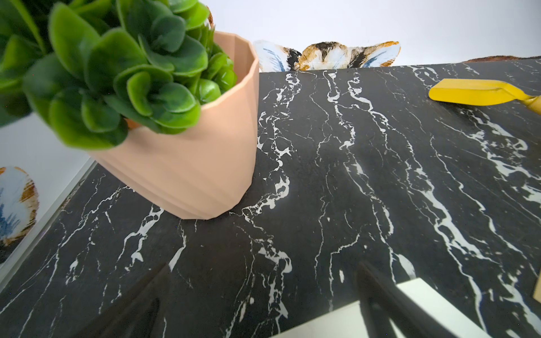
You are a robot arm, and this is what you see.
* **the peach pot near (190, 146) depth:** 10 centimeters
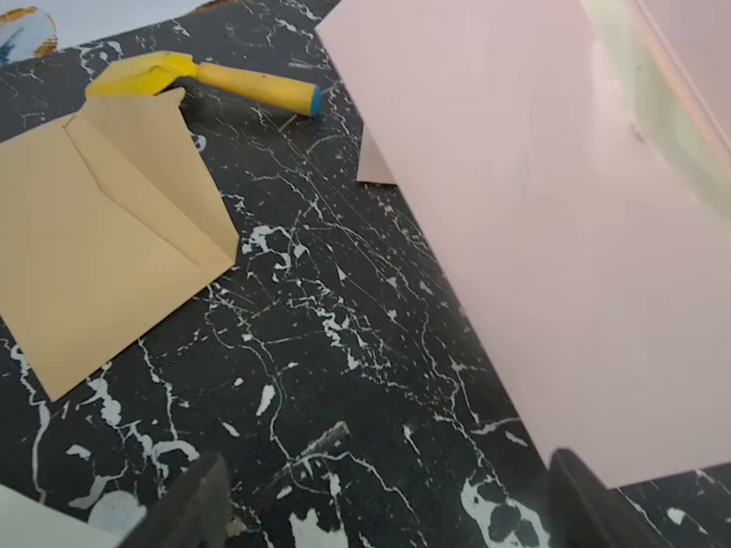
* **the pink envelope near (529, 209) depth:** 16 centimeters
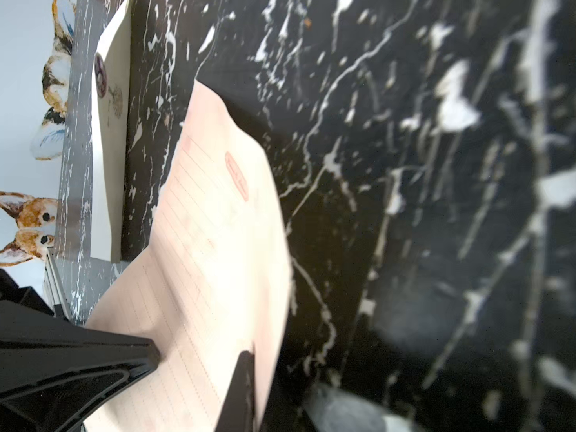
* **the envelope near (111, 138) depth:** 19 centimeters
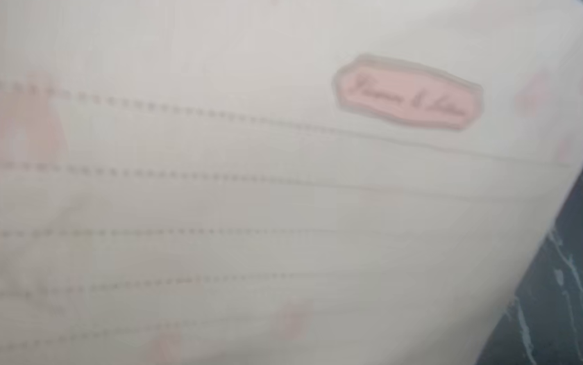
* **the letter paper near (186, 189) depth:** 7 centimeters
